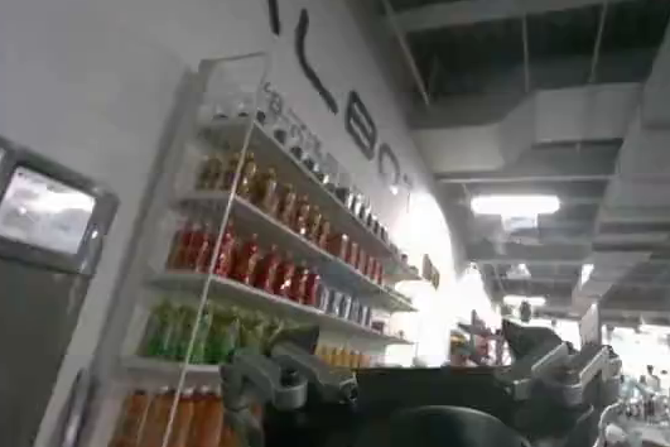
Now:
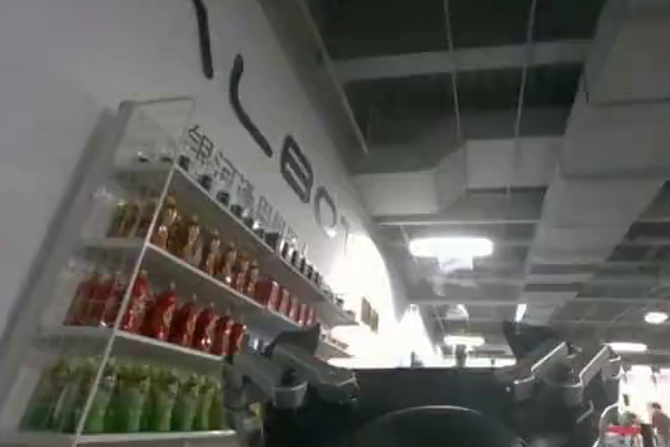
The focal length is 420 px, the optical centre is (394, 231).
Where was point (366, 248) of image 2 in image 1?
[428, 205]
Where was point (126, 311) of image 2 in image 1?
[218, 258]
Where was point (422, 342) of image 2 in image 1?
[481, 301]
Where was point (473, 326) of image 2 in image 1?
[534, 286]
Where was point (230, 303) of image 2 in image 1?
[305, 254]
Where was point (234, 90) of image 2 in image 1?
[300, 46]
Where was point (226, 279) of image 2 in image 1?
[301, 231]
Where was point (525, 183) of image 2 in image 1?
[598, 136]
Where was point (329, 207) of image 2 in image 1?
[392, 163]
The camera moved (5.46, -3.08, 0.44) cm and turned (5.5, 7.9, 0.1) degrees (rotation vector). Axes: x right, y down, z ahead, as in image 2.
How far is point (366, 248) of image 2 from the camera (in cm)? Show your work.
Same point in image 1: (428, 205)
Lens distortion: small
With the camera's turn undone = (428, 205) rotated by (-5.5, -7.9, -0.1) degrees = (370, 245)
Disparity in x = 370 - 366 = 4 px, too small to triangulate
Depth ≈ 583.4 cm
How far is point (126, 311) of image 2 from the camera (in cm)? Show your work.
Same point in image 1: (218, 258)
Lens distortion: small
With the camera's turn undone = (218, 258) rotated by (-5.5, -7.9, -0.1) degrees = (143, 303)
Disparity in x = 143 - 126 = 17 px
Pixels from centre = 143 - 394 = -251 px
Depth = (focal length * move right - pixels from centre * move ahead) / disparity = (420 * 5.46 - (-251) * 0.44) / 17 = (2293.2 - (-110.44)) / 17 = 2403.64 / 17 = 141.4 cm
